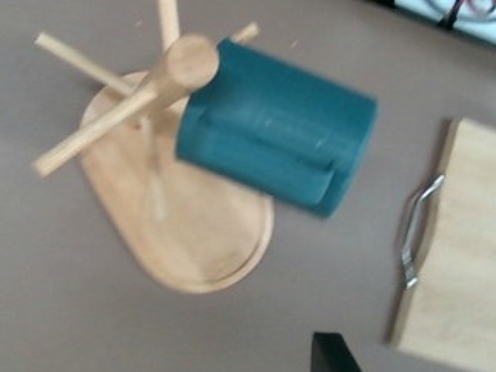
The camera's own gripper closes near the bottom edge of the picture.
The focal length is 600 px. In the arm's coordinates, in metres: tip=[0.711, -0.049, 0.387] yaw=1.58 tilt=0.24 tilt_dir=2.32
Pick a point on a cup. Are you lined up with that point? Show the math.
Cup: at (278, 128)
Spot straight below the gripper: (86, 242)
Offset right in the image ~ 0.092 m
Offset up in the image ~ 0.080 m
Image right, in the arm's axes = (cos(yaw), sin(yaw)) = (cos(1.58), sin(1.58)) = (-0.009, 1.000)
Image up, in the arm's axes = (-sin(yaw), cos(yaw)) = (-1.000, -0.009)
Move = offset right * image right + offset up * image up = 0.092 * (-0.009, 1.000) + 0.080 * (-1.000, -0.009) = (-0.081, 0.091) m
New position = tip + move = (0.711, -0.049) + (-0.081, 0.091) = (0.630, 0.042) m
Length of the move = sqrt((-0.081)**2 + 0.091**2) = 0.122 m
Lined up (within 0.02 m)? 0.122 >= 0.02, so no
